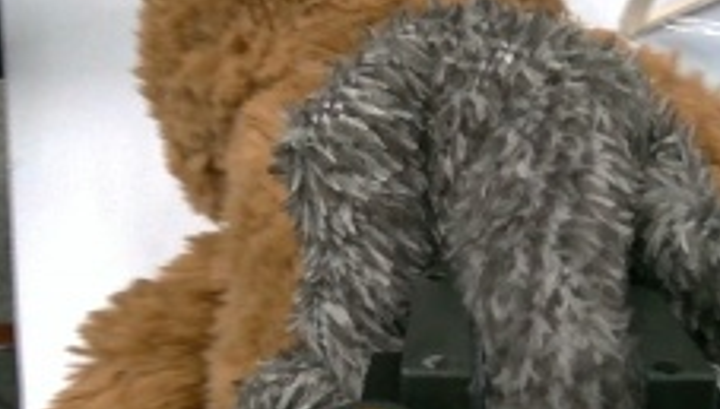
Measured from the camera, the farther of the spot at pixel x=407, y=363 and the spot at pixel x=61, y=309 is the spot at pixel x=61, y=309.
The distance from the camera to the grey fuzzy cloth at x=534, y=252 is 8.2 cm.
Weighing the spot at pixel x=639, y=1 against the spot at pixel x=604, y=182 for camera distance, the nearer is the spot at pixel x=604, y=182.
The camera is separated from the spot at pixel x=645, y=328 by 8.0 cm.
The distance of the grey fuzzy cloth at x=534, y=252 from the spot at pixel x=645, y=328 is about 1.7 cm.
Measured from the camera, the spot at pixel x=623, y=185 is 8.7 cm away.
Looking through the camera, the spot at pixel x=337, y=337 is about 9.4 cm away.
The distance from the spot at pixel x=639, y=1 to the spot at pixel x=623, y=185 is 25.7 cm.
